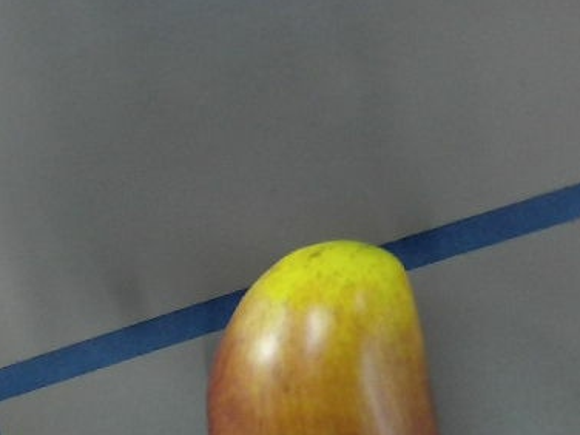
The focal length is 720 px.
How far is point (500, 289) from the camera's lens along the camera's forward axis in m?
0.212

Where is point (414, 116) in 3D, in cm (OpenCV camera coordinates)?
(3.6, -2.9, 21.1)

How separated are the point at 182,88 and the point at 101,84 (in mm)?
24

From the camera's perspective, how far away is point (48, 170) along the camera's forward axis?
0.688ft

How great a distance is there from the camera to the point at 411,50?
0.693 ft

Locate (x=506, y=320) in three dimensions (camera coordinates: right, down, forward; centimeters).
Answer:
(6.4, 3.0, 21.2)

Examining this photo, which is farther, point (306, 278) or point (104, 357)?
point (104, 357)

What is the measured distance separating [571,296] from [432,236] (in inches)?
1.77

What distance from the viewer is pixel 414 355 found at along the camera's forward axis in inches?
6.89

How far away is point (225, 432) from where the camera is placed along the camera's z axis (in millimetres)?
171

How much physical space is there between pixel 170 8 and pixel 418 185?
0.292 feet

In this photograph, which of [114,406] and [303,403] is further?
[114,406]

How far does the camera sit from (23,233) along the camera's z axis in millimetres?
210

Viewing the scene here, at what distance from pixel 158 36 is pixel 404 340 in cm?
11.2

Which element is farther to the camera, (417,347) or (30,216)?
(30,216)

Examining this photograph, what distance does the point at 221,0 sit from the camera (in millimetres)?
210

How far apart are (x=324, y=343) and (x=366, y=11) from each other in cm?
10.0

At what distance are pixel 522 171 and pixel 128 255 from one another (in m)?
0.118

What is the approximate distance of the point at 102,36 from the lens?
21.0 centimetres

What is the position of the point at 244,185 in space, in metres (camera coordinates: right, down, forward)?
(-0.013, -0.009, 0.211)

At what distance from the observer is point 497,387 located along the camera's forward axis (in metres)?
0.212
